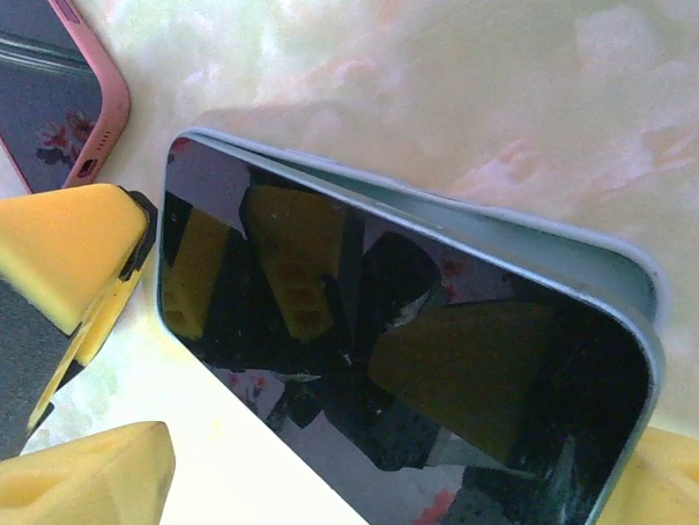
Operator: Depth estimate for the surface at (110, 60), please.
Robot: Roughly 7.0 in from the viewpoint.
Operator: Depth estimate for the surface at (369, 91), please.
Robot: Roughly 4.9 in from the viewpoint.
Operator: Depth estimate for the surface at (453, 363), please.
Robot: Roughly 3.4 in from the viewpoint.
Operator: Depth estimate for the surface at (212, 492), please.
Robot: Roughly 7.1 in from the viewpoint.
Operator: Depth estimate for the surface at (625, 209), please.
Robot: Roughly 3.8 in from the viewpoint.
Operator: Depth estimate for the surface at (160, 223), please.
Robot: Roughly 6.3 in from the viewpoint.
